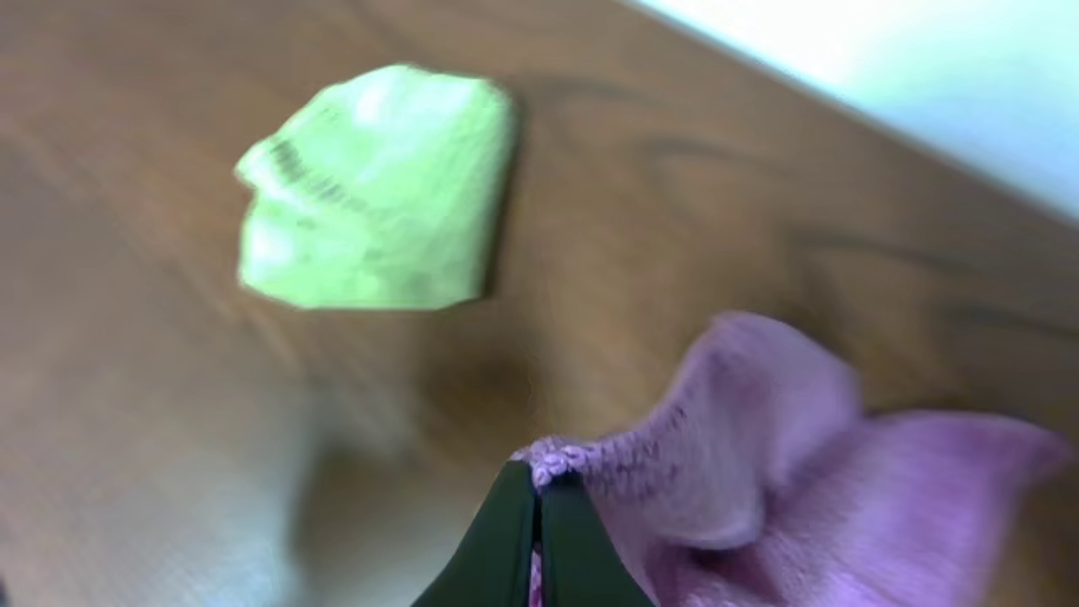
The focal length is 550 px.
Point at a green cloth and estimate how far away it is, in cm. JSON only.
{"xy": [373, 177], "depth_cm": 33.7}
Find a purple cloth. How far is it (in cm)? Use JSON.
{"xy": [778, 499], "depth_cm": 29.5}
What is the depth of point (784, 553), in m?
0.282
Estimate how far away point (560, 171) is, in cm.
36.5
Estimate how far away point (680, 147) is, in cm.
36.2
